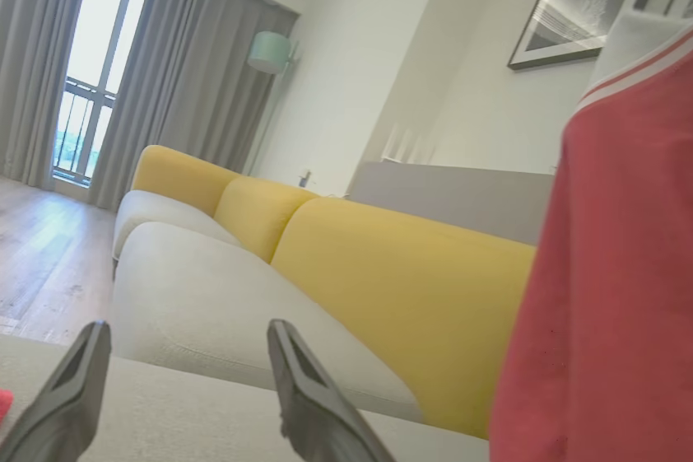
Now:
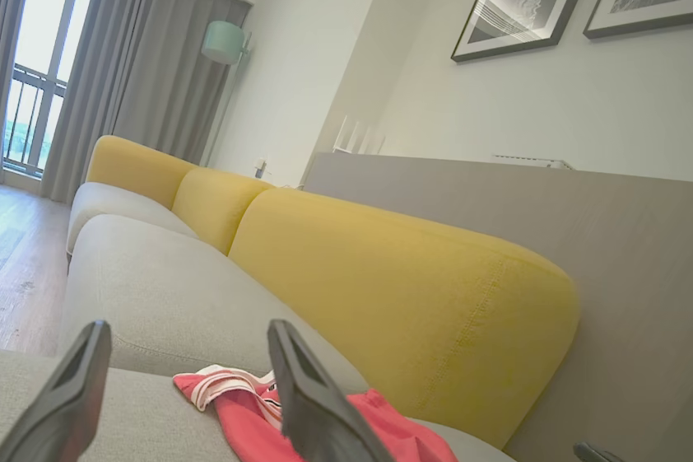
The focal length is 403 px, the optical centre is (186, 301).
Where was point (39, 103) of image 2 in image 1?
[89, 114]
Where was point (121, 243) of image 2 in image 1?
[168, 250]
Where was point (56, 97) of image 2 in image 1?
[105, 108]
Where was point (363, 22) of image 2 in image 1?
[414, 31]
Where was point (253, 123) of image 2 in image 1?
[298, 132]
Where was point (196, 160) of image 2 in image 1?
[239, 169]
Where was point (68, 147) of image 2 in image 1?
[115, 155]
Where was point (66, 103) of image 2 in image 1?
[114, 114]
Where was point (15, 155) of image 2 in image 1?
[64, 163]
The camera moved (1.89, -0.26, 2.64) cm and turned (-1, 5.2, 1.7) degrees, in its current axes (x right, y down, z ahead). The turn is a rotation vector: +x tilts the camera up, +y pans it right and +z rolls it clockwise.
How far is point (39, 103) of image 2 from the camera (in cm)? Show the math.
Same point in image 1: (89, 114)
Lens distortion: small
Without the rotation = (89, 114) rotated by (1, -5.2, -1.7) degrees = (42, 104)
Parallax in x = 42 - 39 = 3 px, too small to triangulate
Depth ≈ 333.8 cm
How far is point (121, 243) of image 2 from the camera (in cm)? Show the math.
Same point in image 1: (168, 250)
Lens distortion: small
Without the rotation = (168, 250) rotated by (1, -5.2, -1.7) degrees = (129, 243)
Parallax in x = 129 - 121 = 8 px, too small to triangulate
Depth ≈ 107.5 cm
